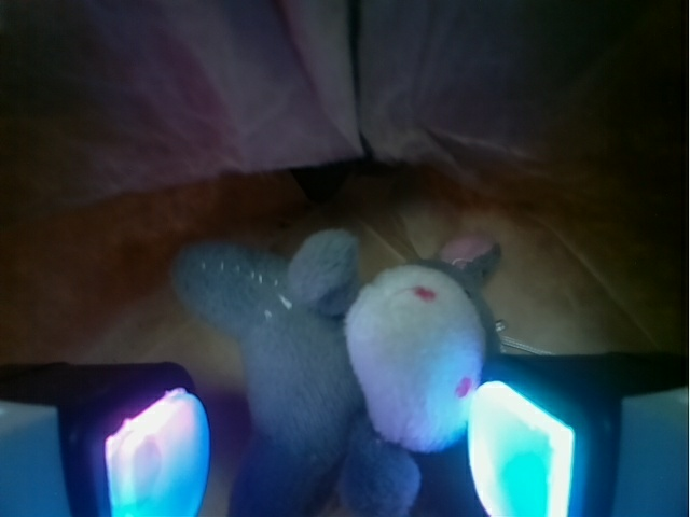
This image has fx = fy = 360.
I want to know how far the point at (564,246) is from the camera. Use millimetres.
Somewhere near 99 mm.
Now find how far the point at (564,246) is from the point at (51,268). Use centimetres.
~13.9 cm
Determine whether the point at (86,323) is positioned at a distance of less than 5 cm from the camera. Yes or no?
no
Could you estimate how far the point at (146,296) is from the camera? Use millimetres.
It's 101 mm away.
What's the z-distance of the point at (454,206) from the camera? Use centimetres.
10.9 cm from the camera.
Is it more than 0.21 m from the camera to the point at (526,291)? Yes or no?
no
